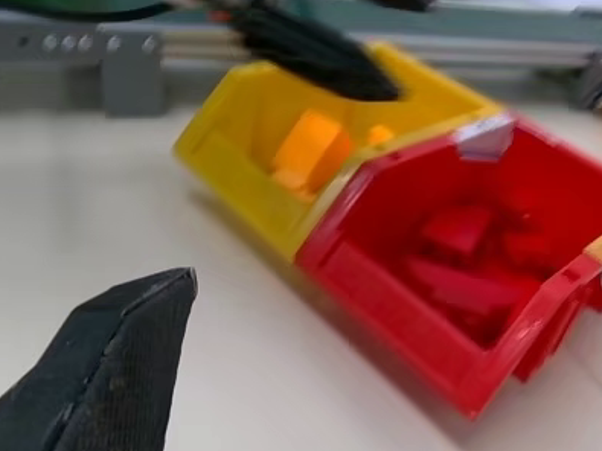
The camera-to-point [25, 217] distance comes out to 35.1cm.
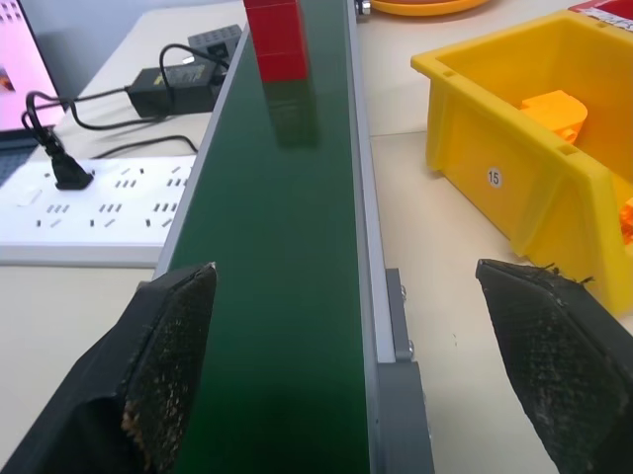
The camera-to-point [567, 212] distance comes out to 17.6cm.
